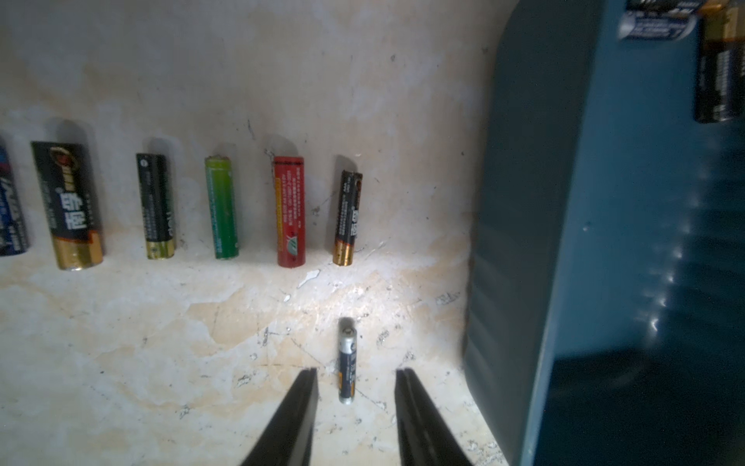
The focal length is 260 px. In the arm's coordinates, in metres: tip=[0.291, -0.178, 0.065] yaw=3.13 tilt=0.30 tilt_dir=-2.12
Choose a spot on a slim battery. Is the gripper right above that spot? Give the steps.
Slim battery: at (347, 363)
Going straight down, the gripper lands at: (349, 309)
Offset right in the picture: about -0.002 m
Offset up in the picture: about -0.025 m
Picture right, in the arm's axes = (cos(yaw), sin(yaw)) = (cos(3.13), sin(3.13)) = (-1.000, 0.012)
Picture up, in the arm's axes = (-sin(yaw), cos(yaw)) = (-0.012, -1.000)
Move = offset right * picture right + offset up * picture up = -0.002 * (-1.000, 0.012) + (-0.025) * (-0.012, -1.000) = (0.002, 0.025) m
New position = tip + move = (0.291, -0.178) + (0.002, 0.025) = (0.293, -0.153) m
Length of the move = sqrt(0.002^2 + 0.025^2) = 0.025 m
Lined up (within 0.02 m)? 0.025 >= 0.02, so no
